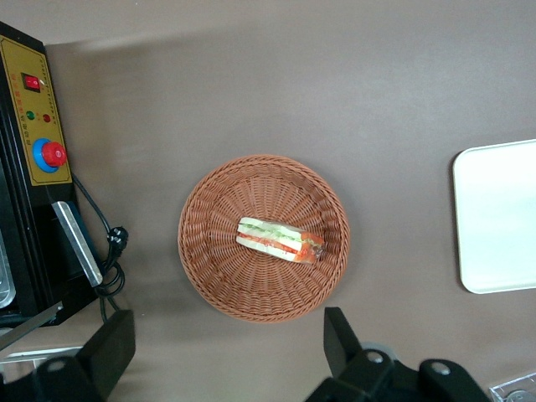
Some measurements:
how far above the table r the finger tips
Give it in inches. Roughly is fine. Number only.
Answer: 17
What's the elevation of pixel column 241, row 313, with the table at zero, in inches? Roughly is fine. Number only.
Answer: 2
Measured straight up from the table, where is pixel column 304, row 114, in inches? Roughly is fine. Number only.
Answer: 0
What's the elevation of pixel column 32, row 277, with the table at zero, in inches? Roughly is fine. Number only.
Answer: 6
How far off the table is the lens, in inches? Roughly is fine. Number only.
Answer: 23
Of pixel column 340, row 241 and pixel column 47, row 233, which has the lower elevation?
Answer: pixel column 340, row 241
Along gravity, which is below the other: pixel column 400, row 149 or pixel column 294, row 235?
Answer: pixel column 400, row 149
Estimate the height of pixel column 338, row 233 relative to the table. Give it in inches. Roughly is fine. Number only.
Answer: 2
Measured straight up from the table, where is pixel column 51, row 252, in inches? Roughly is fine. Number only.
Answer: 4
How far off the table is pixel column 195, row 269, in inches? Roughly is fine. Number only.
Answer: 2
